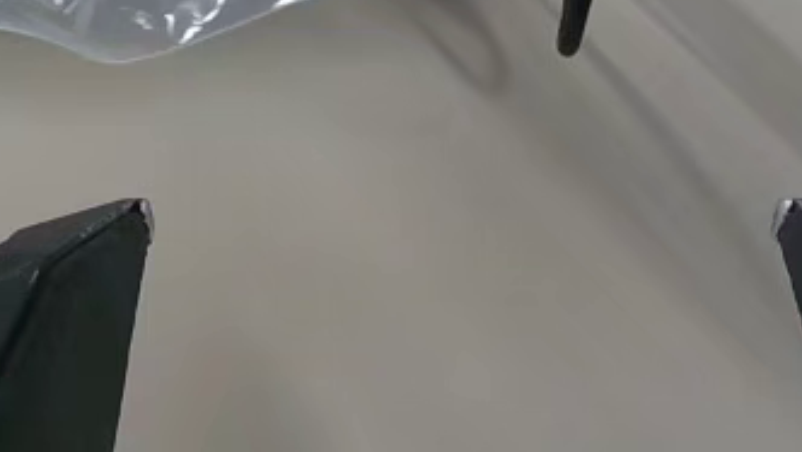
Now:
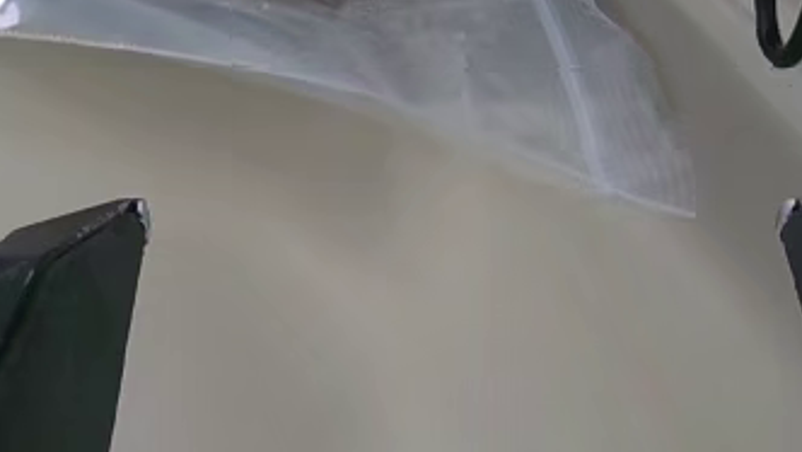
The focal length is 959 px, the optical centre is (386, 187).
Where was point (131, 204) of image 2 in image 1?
[135, 203]
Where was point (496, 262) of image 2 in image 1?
[467, 287]
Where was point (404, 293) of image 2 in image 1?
[382, 308]
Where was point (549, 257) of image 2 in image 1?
[517, 285]
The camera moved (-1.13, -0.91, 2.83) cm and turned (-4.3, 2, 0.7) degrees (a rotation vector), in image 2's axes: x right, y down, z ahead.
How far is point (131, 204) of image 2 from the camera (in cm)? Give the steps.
In image 1: (135, 203)
Lens distortion: small
Corrected for the turn = (135, 203) rotated by (4.3, -2, -0.7) degrees = (98, 134)
Parallax in y = 134 − 204 = -70 px
Pixels from centre = 134 − 187 = -53 px
Depth = (focal length × move down − pixels from centre × move ahead) ÷ parallax = (959 × (-0.91) − (-53) × 2.83) ÷ (-70) = (-872.69 − (-149.99)) ÷ (-70) = -722.7 ÷ (-70) = 10.3 cm
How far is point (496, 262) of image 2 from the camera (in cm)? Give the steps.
In image 1: (467, 287)
Lens distortion: small
Corrected for the turn = (467, 287) rotated by (4.3, -2, -0.7) degrees = (434, 214)
Parallax in x = 434 − 496 = -62 px
Pixels from centre = 434 − 386 = 48 px
Depth = (focal length × move right − pixels from centre × move ahead) ÷ parallax = (959 × (-1.13) − 48 × 2.83) ÷ (-62) = (-1083.67 − 135.84) ÷ (-62) = -1219.51 ÷ (-62) = 19.7 cm
